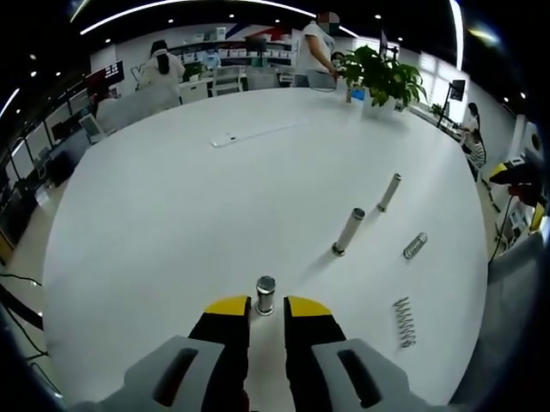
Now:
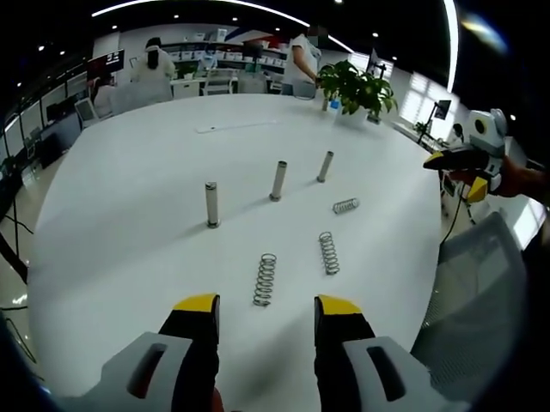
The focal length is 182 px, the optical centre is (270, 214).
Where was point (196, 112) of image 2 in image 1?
[208, 118]
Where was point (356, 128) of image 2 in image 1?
[387, 121]
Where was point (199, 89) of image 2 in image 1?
[207, 90]
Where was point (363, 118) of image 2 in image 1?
[392, 109]
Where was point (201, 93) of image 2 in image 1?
[210, 94]
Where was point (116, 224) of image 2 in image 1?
[129, 305]
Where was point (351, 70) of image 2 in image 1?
[374, 57]
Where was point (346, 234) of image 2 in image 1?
[418, 286]
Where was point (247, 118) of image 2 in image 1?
[271, 121]
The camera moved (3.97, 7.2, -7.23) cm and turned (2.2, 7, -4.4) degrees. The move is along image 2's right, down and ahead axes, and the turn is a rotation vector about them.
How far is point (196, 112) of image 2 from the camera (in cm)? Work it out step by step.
Same point in image 1: (208, 118)
Lens distortion: too large to triangulate
Depth ≈ 54.0 cm
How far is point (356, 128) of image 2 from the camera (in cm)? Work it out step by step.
Same point in image 1: (387, 121)
Lens distortion: too large to triangulate
Depth ≈ 75.5 cm
